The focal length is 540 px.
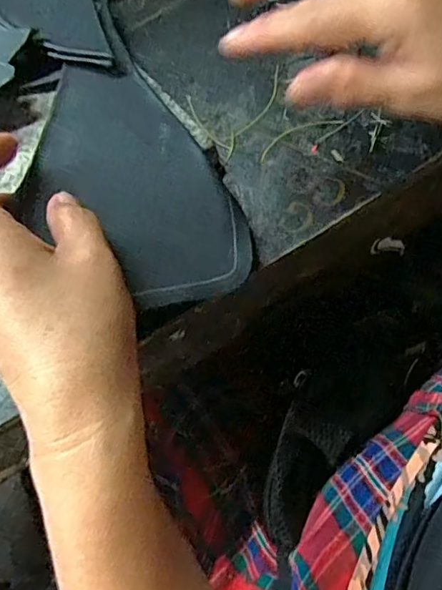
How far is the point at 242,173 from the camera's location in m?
0.311

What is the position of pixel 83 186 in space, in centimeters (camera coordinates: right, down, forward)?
(-6.8, -5.5, 28.2)

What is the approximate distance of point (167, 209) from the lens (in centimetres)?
28.3

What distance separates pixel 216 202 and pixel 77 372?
0.123 m

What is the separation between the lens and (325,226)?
0.291 meters

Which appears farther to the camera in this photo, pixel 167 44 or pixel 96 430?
pixel 167 44

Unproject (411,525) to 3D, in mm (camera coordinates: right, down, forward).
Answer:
(98, 118, 267)

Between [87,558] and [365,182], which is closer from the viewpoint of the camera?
[87,558]

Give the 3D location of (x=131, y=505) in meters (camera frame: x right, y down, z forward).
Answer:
(-0.033, 0.080, 0.210)

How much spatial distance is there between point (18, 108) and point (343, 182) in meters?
0.190

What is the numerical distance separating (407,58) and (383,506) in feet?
0.748

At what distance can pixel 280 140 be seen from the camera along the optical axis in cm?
31.6

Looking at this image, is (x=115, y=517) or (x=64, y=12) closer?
(x=115, y=517)

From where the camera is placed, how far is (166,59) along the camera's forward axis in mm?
351

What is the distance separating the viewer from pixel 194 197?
287mm

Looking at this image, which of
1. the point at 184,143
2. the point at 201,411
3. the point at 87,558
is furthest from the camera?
the point at 201,411

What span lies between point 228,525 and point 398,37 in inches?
13.36

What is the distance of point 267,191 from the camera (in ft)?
0.998

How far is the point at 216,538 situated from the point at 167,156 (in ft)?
0.949

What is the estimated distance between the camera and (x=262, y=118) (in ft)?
1.066

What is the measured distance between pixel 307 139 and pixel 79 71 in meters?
0.134

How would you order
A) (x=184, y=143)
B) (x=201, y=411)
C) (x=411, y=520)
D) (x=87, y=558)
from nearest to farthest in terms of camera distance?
1. (x=87, y=558)
2. (x=411, y=520)
3. (x=184, y=143)
4. (x=201, y=411)

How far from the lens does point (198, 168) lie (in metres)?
0.293
